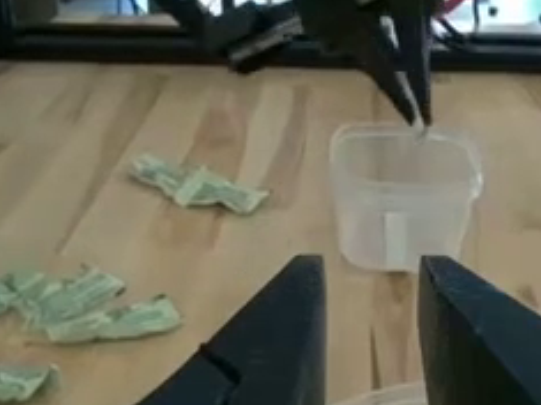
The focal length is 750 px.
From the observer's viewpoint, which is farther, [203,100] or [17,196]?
[203,100]

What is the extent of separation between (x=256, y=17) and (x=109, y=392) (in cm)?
20.0

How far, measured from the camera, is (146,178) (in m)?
0.512

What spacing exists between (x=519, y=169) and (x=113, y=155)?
28.9 cm

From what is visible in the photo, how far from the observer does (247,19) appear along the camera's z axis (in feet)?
1.292

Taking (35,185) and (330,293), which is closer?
(330,293)

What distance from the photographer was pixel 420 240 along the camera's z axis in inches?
15.48

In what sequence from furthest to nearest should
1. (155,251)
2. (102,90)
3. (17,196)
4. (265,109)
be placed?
(102,90)
(265,109)
(17,196)
(155,251)

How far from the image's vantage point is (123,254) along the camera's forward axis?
1.411ft

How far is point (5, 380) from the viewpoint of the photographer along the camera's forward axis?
12.70 inches

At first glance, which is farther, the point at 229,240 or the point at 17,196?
the point at 17,196

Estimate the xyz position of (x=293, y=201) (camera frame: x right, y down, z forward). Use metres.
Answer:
(0.015, -0.001, 0.483)

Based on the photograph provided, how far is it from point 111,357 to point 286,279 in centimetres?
27.0

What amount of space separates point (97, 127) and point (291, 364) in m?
0.545

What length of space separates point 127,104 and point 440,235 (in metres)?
0.343

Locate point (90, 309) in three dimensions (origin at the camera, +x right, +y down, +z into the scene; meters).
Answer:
(-0.089, 0.053, 0.384)

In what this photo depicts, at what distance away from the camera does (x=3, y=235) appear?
17.75 inches

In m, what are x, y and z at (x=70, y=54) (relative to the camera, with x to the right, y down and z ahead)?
(-0.196, -0.146, 0.746)

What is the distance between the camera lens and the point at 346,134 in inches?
17.21

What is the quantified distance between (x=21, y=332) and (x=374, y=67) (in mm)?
217

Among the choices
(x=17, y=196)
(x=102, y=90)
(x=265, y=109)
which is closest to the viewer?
(x=17, y=196)

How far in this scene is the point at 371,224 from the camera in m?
0.392

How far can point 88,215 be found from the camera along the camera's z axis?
18.47 inches
